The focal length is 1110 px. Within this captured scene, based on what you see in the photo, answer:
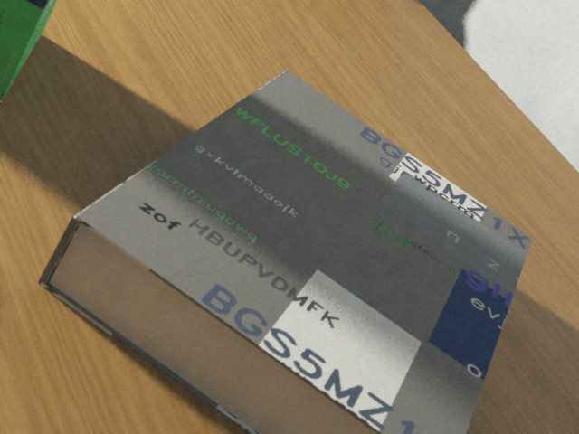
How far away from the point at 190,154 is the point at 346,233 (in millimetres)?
61

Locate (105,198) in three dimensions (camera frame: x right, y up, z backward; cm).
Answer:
(-5.4, 0.5, -32.7)

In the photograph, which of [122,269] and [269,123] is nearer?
[122,269]

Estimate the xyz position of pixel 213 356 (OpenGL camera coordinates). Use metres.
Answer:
(-0.022, -0.040, -0.316)

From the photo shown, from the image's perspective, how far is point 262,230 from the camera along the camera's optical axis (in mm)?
359

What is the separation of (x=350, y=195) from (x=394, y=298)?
0.190 ft

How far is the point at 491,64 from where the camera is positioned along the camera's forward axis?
78.8cm

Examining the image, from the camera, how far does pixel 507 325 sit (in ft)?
1.496

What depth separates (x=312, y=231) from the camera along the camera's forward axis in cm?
37.5

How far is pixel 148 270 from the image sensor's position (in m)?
0.311

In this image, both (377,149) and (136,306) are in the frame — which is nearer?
(136,306)

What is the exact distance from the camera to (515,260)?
0.441 meters

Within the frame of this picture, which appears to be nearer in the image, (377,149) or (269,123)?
(269,123)

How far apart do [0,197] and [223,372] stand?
0.093m

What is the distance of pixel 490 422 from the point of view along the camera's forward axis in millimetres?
390

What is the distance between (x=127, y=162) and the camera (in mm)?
404

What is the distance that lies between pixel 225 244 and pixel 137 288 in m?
0.036
